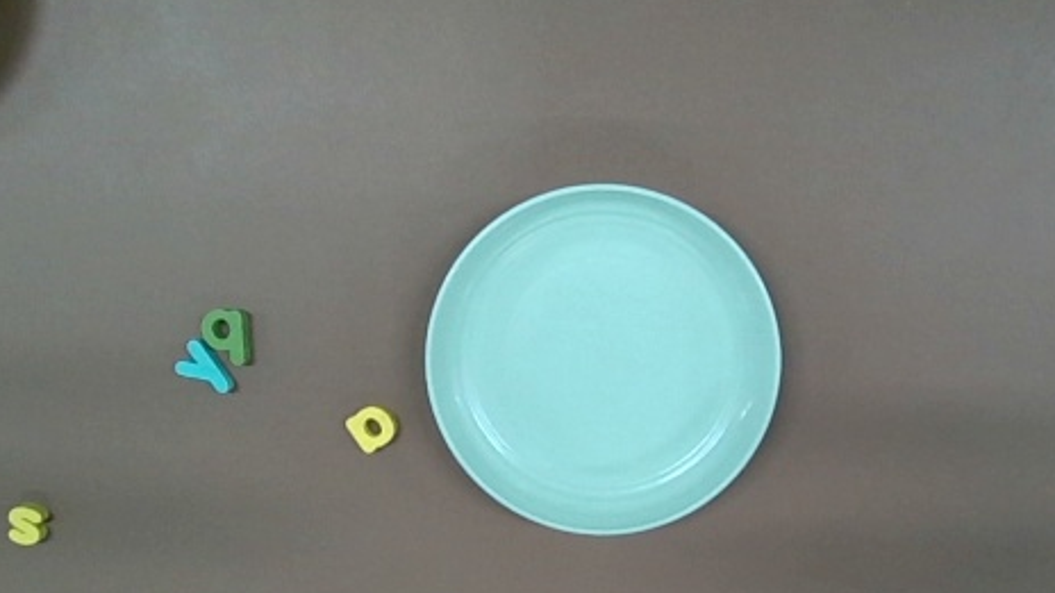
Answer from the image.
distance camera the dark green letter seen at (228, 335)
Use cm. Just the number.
51.0

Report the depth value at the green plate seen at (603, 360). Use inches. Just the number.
20.1

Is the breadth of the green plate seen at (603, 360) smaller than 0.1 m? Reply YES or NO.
NO

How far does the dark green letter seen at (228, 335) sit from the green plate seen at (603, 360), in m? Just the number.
0.219

